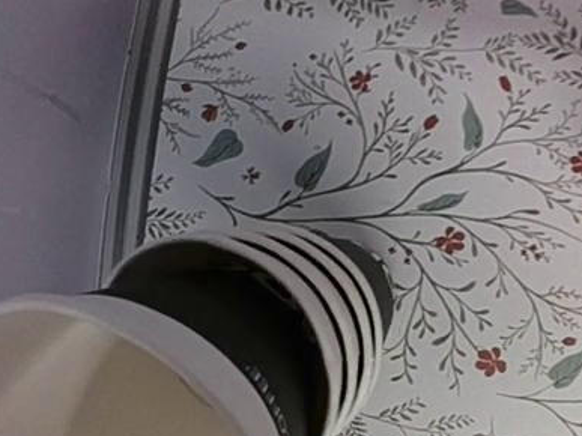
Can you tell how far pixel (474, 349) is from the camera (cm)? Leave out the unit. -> 28.0
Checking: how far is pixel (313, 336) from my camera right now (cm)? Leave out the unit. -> 14.6
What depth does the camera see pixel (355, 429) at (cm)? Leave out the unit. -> 29.9
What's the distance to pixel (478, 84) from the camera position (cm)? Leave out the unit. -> 27.6
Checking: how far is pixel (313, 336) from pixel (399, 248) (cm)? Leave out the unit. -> 15.6
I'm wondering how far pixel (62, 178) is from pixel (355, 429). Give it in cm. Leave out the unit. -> 25.7
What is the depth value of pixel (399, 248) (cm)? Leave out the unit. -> 29.1
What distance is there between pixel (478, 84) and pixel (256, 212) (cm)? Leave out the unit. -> 15.3
